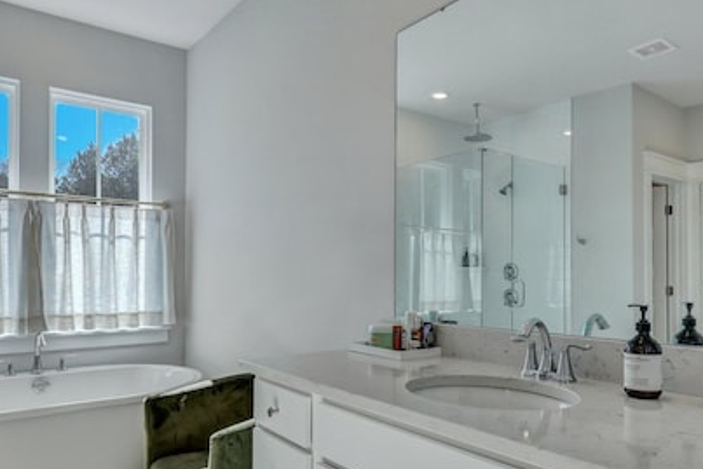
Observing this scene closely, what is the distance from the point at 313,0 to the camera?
2611mm

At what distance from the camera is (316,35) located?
8.41 feet

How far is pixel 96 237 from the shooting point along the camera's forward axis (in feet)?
11.9

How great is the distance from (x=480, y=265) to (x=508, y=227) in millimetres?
164

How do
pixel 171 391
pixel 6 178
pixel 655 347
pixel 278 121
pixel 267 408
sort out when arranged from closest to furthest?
pixel 655 347
pixel 267 408
pixel 171 391
pixel 278 121
pixel 6 178

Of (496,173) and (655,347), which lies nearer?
(655,347)

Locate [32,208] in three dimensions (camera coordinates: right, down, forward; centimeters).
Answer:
(-190, -14, 341)

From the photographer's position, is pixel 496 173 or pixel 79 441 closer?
pixel 496 173

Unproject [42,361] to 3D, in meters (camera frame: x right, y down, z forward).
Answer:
(-1.90, 0.80, 3.44)

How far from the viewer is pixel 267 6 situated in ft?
9.91

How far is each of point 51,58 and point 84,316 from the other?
162cm

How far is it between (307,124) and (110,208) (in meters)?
1.77

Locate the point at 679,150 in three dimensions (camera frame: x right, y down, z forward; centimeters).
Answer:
(76, -19, 122)

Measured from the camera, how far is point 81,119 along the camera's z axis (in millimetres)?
3746

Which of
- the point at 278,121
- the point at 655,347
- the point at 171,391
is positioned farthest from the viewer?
the point at 278,121

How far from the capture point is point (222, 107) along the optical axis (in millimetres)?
3529

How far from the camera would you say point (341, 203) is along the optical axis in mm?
2354

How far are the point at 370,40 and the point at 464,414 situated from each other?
1670 mm

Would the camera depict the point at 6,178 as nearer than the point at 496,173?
No

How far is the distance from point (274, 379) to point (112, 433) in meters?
1.49

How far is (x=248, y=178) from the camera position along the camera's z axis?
125 inches

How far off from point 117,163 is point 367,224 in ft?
7.82

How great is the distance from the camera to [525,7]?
5.29 ft
